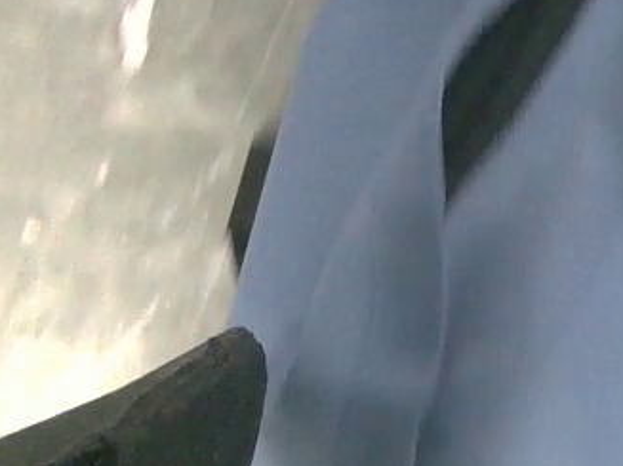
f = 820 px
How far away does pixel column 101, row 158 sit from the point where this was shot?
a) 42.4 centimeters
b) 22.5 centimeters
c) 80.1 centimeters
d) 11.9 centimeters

b)

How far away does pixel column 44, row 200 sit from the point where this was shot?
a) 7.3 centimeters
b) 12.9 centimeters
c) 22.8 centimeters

c)

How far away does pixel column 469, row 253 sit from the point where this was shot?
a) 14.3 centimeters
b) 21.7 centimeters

b)

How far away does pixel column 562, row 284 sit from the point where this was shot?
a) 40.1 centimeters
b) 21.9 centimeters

b)

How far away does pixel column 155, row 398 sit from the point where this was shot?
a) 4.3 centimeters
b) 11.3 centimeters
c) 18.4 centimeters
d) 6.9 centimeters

b)

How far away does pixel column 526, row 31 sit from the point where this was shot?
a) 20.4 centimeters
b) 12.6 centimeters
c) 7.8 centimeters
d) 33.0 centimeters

a)

